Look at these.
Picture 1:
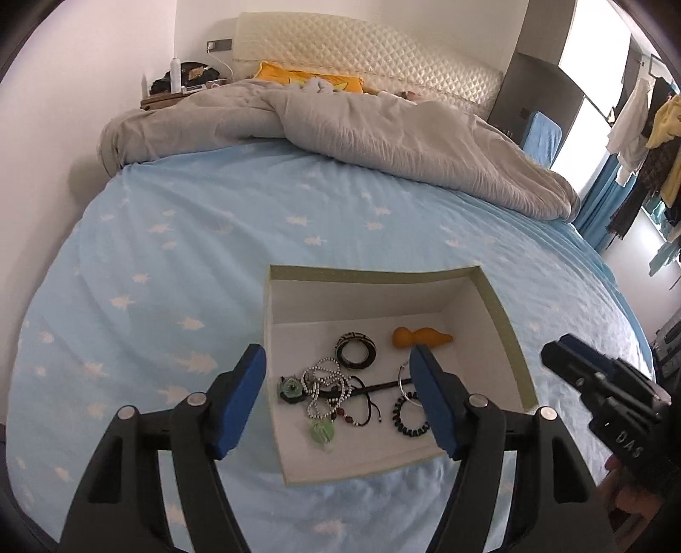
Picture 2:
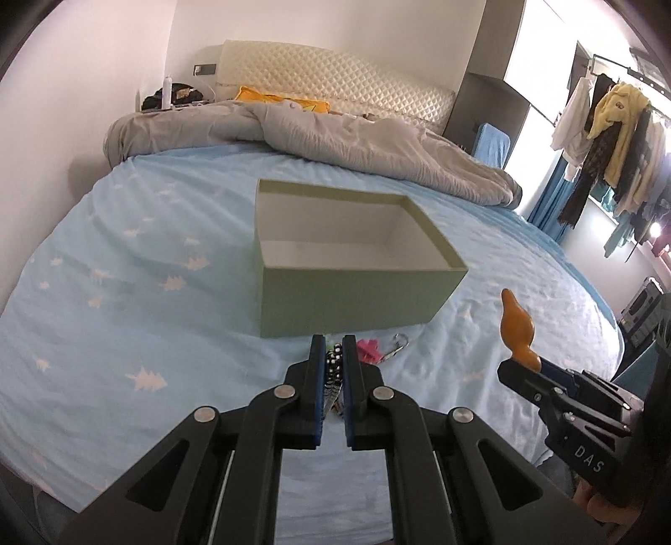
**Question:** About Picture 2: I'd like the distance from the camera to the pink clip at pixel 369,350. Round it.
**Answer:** 11in

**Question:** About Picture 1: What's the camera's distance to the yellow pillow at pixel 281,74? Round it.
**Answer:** 42in

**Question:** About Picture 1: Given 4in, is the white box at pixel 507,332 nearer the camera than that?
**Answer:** no

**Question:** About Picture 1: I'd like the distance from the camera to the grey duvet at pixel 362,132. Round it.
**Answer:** 22in

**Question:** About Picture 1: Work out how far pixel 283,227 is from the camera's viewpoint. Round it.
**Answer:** 16in

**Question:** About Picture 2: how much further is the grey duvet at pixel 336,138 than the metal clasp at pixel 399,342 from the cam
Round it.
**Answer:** 17in

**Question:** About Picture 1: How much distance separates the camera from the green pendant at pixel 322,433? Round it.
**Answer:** 9in

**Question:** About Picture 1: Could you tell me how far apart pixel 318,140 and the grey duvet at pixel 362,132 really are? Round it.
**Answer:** 4in

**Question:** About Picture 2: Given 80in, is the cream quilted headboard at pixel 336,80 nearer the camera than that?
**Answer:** yes

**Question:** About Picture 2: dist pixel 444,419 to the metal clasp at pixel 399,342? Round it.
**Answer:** 10in

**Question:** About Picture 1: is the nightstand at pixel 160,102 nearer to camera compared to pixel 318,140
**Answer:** no

